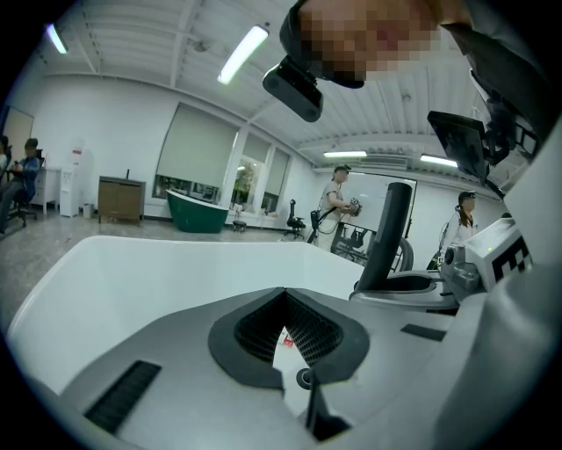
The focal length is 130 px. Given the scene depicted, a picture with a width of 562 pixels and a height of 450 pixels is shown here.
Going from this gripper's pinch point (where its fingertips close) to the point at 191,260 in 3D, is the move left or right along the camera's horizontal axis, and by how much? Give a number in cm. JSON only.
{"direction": "left", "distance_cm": 44.5}

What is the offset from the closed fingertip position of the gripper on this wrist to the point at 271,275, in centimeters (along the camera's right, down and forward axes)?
(-8.9, 31.7, 79.0)

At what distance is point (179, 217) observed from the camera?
1905 mm

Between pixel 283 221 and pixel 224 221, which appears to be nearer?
pixel 224 221

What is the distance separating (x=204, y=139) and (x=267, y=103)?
1542 millimetres

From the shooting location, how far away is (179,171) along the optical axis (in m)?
2.25

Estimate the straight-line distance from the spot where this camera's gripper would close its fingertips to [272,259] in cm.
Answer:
81.1

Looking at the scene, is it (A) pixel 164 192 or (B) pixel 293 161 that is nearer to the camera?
(A) pixel 164 192

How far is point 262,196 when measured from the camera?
372.7cm

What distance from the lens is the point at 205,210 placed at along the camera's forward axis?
209.9 centimetres

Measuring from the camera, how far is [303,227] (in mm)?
4006

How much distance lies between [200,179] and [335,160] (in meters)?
4.03

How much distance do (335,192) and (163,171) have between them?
314.9 cm

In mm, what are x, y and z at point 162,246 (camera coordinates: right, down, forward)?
(-526, 101, 457)

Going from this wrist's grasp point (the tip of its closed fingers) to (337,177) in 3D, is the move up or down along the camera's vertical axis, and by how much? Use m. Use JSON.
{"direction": "up", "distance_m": 0.650}

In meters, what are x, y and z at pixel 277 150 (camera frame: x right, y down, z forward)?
(-0.162, -2.195, 3.704)

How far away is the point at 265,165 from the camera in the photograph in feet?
11.64

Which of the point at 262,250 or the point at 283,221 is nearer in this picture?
the point at 262,250

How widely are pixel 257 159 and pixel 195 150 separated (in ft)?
5.25

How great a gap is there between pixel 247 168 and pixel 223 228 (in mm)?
1654

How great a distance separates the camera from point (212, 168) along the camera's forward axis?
8.918ft

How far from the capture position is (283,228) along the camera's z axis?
461.4cm

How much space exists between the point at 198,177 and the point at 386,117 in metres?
3.93

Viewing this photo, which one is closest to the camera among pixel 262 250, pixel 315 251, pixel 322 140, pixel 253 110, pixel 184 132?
pixel 262 250

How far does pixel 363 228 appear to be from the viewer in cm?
183.3

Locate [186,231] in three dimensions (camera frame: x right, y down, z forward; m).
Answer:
(-1.720, 0.147, 2.053)

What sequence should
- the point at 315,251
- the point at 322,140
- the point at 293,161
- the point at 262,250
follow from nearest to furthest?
the point at 262,250 < the point at 315,251 < the point at 322,140 < the point at 293,161
